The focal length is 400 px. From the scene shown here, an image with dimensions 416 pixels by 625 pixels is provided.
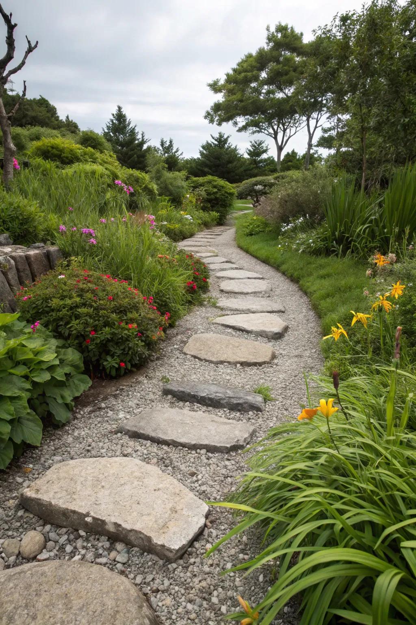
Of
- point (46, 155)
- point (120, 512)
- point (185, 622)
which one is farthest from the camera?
point (46, 155)

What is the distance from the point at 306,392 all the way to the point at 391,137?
5.49 m

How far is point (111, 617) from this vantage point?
4.03 ft

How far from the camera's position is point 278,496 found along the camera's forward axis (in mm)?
1431

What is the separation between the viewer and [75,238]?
418 cm

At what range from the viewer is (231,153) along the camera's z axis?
21.3 m

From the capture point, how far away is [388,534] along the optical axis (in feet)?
3.59

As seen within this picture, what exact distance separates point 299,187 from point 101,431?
22.5 feet

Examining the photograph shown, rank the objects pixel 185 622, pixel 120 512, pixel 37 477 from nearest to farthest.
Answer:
pixel 185 622
pixel 120 512
pixel 37 477

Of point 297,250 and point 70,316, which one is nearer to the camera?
point 70,316

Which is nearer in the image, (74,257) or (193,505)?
(193,505)

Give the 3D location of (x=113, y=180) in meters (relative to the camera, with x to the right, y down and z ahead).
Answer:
(-1.84, -2.58, 7.75)

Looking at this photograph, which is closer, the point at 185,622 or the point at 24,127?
the point at 185,622

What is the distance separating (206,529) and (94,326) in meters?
1.69

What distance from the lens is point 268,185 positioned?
48.4ft

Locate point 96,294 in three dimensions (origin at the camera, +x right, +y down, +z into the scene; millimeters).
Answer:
(-872, -142, 3117)

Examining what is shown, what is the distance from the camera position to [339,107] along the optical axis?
7.99 metres

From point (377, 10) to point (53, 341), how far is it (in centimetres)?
719

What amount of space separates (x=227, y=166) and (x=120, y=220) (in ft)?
59.3

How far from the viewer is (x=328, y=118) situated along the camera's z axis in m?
22.0

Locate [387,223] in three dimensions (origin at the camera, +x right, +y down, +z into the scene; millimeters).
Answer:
(2266, -1127, 5020)

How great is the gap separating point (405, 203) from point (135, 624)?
16.8 feet

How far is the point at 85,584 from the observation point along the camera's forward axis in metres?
1.34
